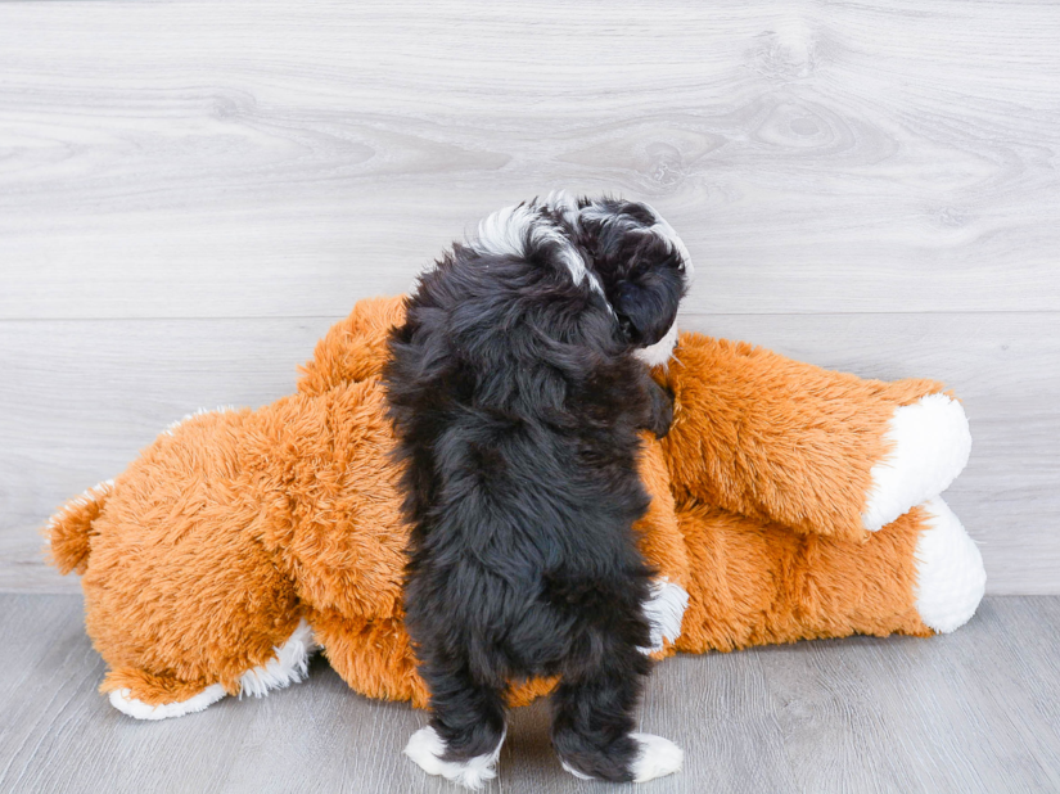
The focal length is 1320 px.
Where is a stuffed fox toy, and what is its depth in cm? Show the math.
Location: (335, 523)
Edge pixels: (53, 562), (959, 472)
Apparent span = sqrt((959 - 53)**2 + (562 - 472)**2) = 910 px
Actual span ~ 57.6 cm
Distance from the camera = focal length * actual span / apparent span = 1320 * 57.6 / 910 = 83.6 cm
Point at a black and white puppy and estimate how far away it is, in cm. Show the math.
Location: (538, 481)
Edge pixels: (487, 779), (549, 198)
Apparent span = sqrt((549 - 487)**2 + (779 - 198)**2) = 584 px
Actual span ~ 31.6 cm
Distance from the camera = focal length * actual span / apparent span = 1320 * 31.6 / 584 = 71.4 cm
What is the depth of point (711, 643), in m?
0.880
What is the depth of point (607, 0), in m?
0.861
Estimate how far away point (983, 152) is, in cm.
87.5
